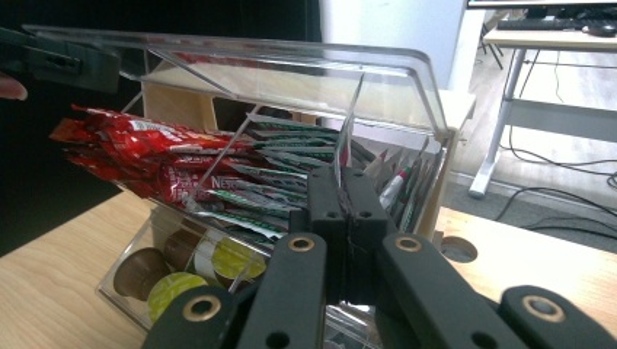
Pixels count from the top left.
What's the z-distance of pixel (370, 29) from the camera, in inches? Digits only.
67.6
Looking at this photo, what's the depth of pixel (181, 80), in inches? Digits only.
10.3
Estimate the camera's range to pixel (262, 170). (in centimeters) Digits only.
20.4
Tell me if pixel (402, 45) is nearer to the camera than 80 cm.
no
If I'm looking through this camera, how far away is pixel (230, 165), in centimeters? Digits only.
21.4
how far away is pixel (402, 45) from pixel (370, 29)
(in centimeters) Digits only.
19.6
